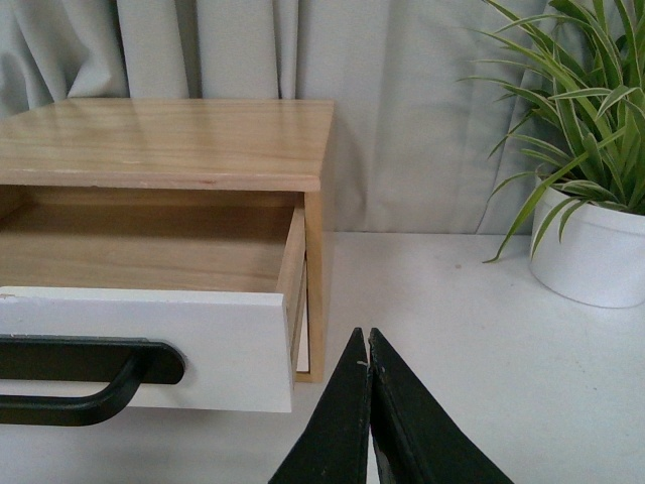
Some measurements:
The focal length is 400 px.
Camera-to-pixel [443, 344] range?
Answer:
About 43.5cm
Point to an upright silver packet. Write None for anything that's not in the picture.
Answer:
None
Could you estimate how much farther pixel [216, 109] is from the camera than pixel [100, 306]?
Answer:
About 27.6cm
